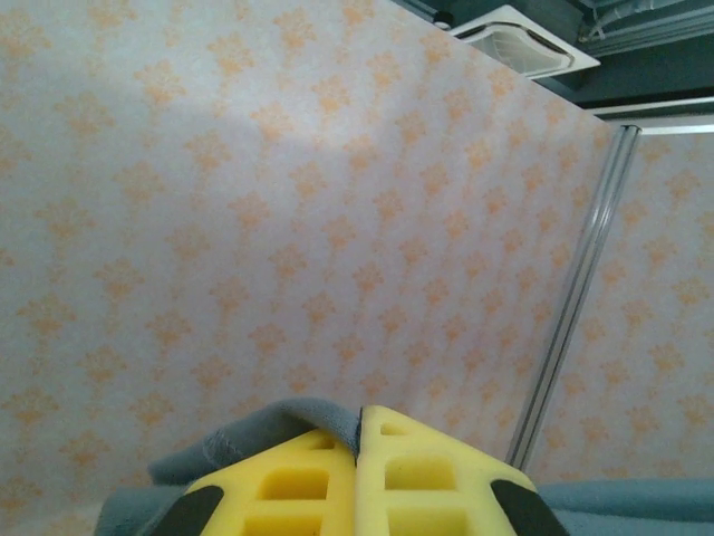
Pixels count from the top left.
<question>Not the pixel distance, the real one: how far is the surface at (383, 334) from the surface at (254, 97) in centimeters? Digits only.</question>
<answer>42.8</answer>
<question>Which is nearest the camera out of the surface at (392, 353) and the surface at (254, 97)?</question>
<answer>surface at (254, 97)</answer>
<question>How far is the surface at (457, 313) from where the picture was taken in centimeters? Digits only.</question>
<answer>82.4</answer>
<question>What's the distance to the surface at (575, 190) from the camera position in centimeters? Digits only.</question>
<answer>87.6</answer>
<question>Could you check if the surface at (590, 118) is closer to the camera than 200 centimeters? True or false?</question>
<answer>true</answer>
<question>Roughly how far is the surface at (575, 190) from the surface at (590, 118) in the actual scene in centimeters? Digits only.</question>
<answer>13.8</answer>
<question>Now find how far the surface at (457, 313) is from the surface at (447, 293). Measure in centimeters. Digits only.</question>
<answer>5.1</answer>
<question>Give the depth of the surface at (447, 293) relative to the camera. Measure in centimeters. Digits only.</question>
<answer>80.2</answer>
